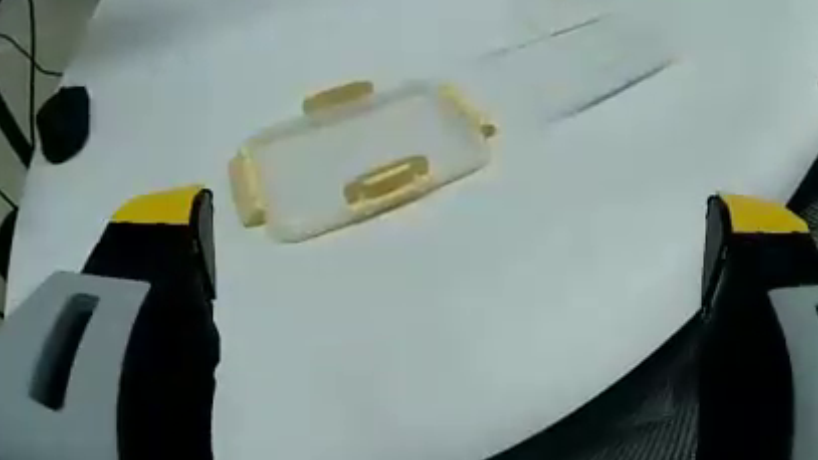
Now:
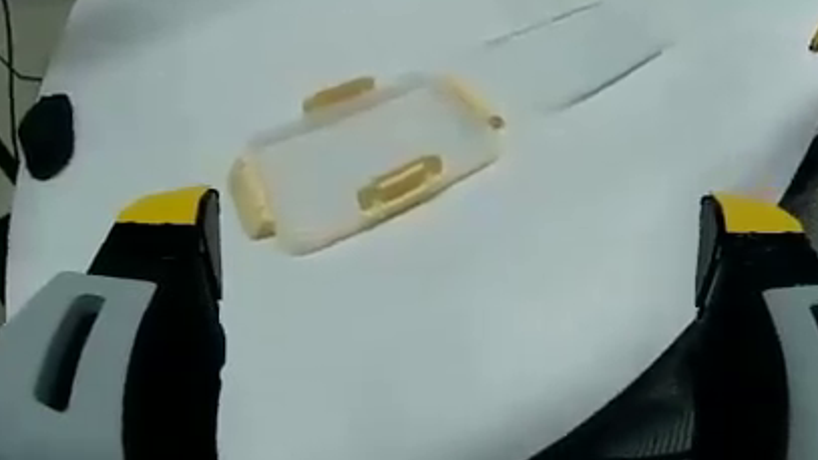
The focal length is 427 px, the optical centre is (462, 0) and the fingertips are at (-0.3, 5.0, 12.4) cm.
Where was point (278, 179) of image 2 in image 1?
[273, 173]
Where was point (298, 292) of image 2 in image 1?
[284, 278]
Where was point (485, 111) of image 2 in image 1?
[477, 119]
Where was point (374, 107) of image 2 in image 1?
[372, 111]
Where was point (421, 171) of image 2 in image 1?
[407, 171]
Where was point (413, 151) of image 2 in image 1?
[402, 152]
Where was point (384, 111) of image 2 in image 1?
[381, 115]
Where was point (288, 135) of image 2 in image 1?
[288, 133]
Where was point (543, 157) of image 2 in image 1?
[534, 165]
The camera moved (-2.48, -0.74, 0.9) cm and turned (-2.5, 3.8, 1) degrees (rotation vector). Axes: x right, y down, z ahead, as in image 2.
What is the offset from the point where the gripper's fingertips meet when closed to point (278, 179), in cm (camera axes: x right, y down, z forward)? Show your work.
Same point in image 1: (273, 173)
Lens distortion: noticeable, but triangulation still works here
Without the rotation = (273, 173) rotated by (2.5, -3.8, -1) degrees = (245, 160)
Disparity in x = 245 - 278 = -33 px
Pixels from centre = 245 - 462 = -217 px
Depth = (focal length * move right - pixels from centre * move ahead) / disparity = (427 * (-2.48) - (-217) * 0.9) / (-33) = (-1058.96 - (-195.3)) / (-33) = -863.66 / (-33) = 26.2 cm
Right of the camera ≈ -13.0 cm
Down from the camera ≈ 12.7 cm
From the fingertips = (right, down, depth) - fingertips = (-13.0, 12.7, 26.2) - (-0.3, 5.0, 12.4) = (-12.7, 7.7, 13.8) cm
Is that point where the fingertips would close? no
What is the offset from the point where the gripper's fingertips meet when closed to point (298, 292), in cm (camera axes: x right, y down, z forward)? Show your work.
Same point in image 1: (284, 278)
Lens distortion: too large to triangulate
Depth ≈ 19.2 cm
Right of the camera ≈ -9.6 cm
Down from the camera ≈ 17.0 cm
From the fingertips = (right, down, depth) - fingertips = (-9.6, 17.0, 19.2) - (-0.3, 5.0, 12.4) = (-9.3, 12.0, 6.8) cm
Is that point where the fingertips would close? no
